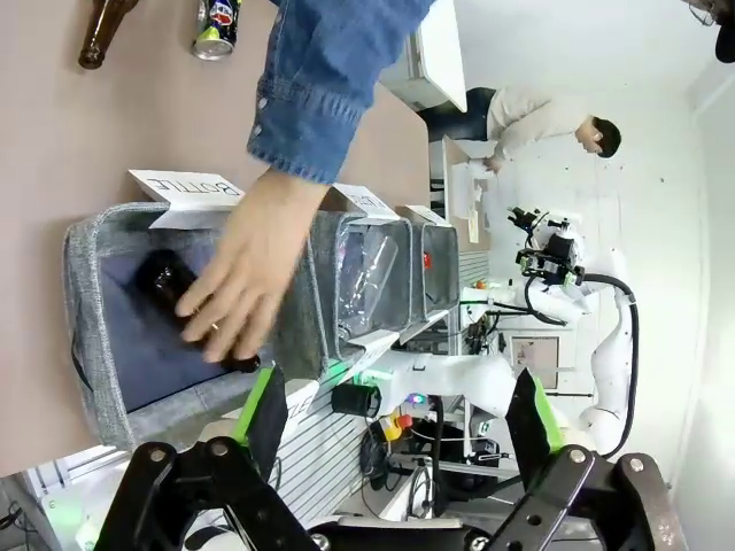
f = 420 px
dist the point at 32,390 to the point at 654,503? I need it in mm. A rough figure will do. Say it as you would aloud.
four hundred thirty-seven millimetres

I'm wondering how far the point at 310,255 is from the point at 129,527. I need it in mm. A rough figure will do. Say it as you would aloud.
five hundred twenty millimetres

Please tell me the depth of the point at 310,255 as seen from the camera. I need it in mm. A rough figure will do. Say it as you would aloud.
five hundred eighty-one millimetres

